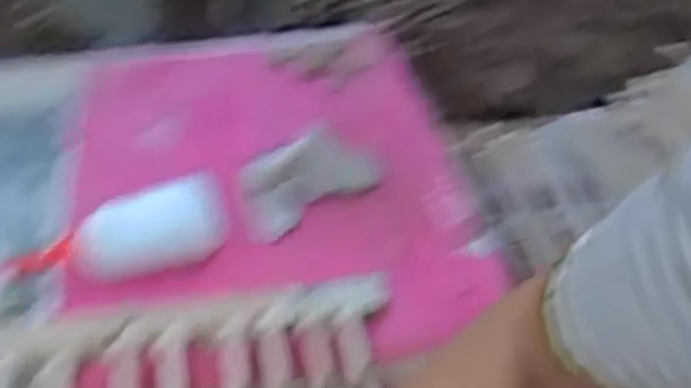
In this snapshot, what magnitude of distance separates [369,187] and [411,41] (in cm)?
92.6

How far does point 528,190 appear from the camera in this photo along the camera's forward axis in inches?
46.17

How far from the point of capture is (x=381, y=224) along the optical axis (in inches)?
27.87

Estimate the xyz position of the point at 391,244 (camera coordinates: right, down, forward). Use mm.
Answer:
(39, 43, 690)

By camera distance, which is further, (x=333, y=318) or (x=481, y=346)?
(x=333, y=318)

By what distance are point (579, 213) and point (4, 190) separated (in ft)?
2.506

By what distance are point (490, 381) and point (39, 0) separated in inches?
62.15

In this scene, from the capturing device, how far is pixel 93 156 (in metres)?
0.790

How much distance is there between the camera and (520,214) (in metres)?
1.162

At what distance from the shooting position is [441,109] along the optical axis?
1683 mm

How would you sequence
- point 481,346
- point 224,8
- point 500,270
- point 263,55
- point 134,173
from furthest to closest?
point 224,8
point 263,55
point 134,173
point 500,270
point 481,346

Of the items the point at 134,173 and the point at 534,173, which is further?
the point at 534,173

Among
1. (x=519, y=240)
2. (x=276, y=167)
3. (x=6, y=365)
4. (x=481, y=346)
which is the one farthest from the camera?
(x=519, y=240)

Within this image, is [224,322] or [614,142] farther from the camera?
[614,142]

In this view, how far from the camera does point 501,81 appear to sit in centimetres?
168.4

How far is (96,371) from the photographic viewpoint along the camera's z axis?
1.836ft

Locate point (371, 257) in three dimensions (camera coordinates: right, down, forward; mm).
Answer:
(21, 53, 676)

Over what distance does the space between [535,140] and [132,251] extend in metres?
0.735

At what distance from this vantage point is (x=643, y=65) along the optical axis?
69.49 inches

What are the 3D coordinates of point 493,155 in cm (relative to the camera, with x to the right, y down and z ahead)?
(22.0, -5.7, 120.4)

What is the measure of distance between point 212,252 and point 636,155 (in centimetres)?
74.5

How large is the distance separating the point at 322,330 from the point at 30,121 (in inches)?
15.71

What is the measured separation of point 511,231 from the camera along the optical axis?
45.68 inches
